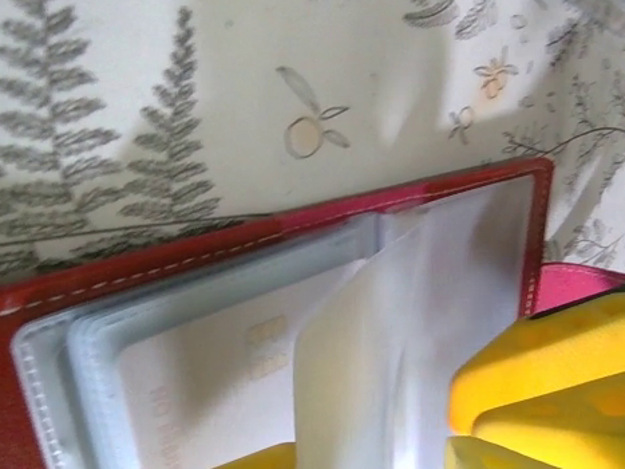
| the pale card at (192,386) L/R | left |
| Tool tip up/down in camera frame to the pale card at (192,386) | up |
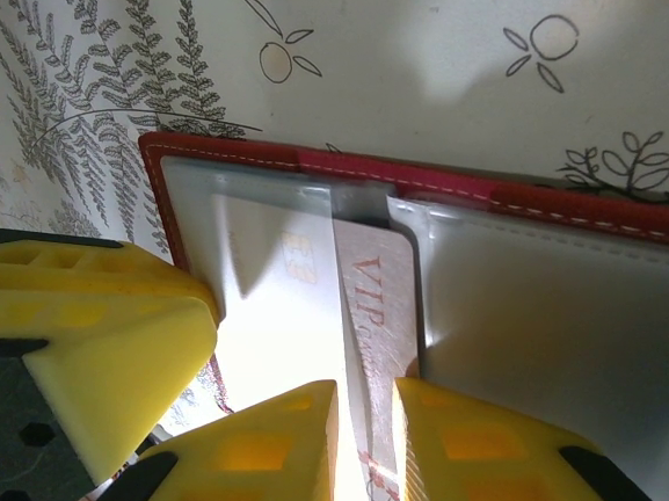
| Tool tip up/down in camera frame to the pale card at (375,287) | up |
